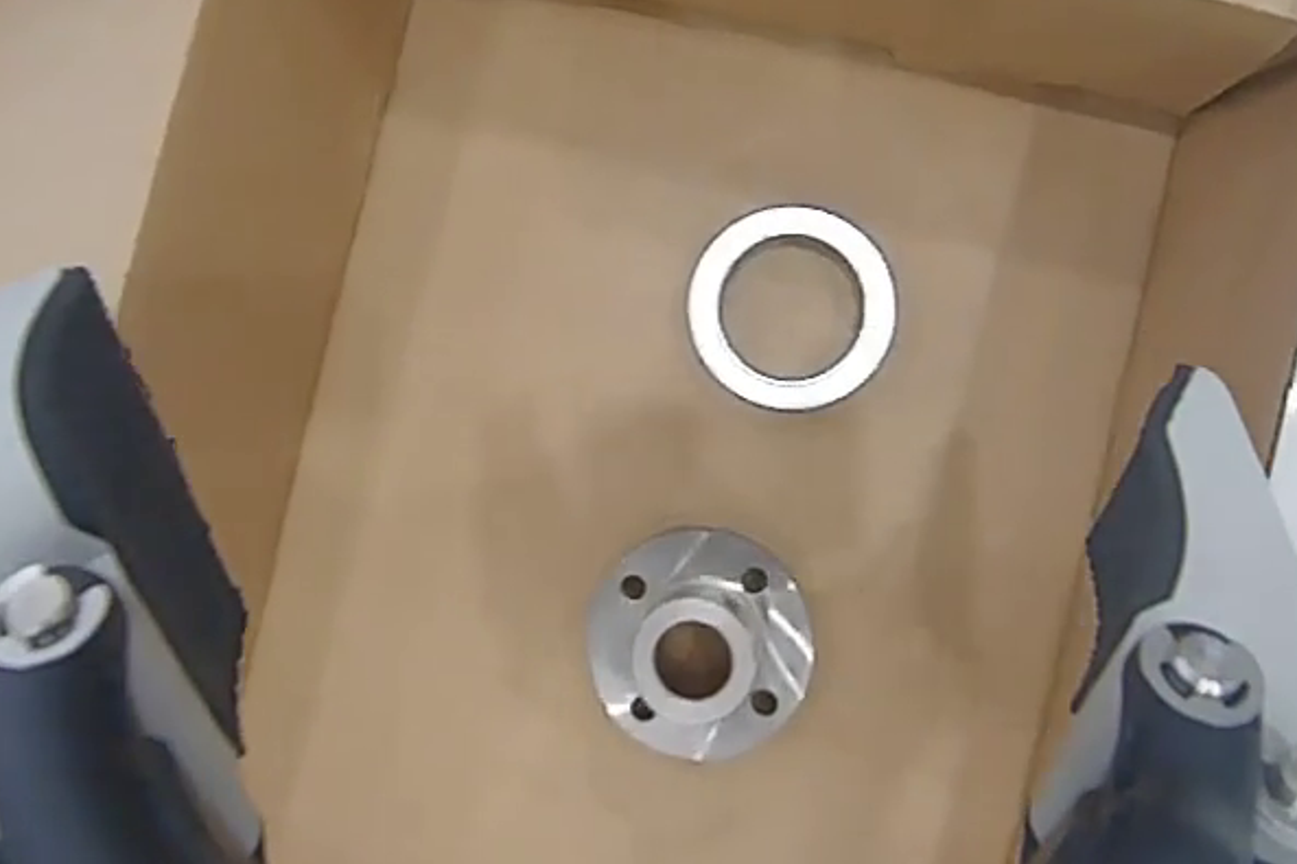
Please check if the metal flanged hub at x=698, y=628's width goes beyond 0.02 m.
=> Yes
